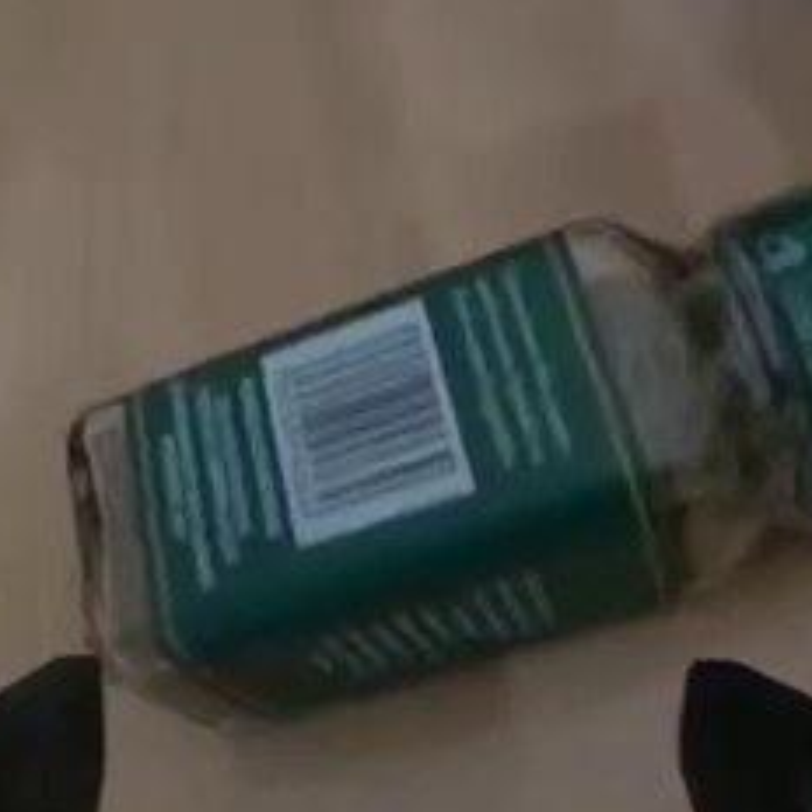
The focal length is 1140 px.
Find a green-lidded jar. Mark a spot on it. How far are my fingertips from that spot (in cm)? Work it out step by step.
Where the fingertips would meet: pixel (403, 713), depth ≈ 11.0 cm
Green-lidded jar: pixel (435, 484), depth ≈ 13.5 cm
Ahead = object depth - fingertip depth = 13.5 - 11.0 = 2.5 cm
Right of the fingertips ≈ 0.6 cm
Down from the fingertips ≈ -2.3 cm
Distance = sqrt(ahead^2 + right^2 + down^2) = sqrt(2.5^2 + 0.6^2 + (-2.3)^2) = 3.4 cm
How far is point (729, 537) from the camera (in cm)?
14.2
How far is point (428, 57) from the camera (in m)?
0.22
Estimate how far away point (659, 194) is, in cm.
19.0
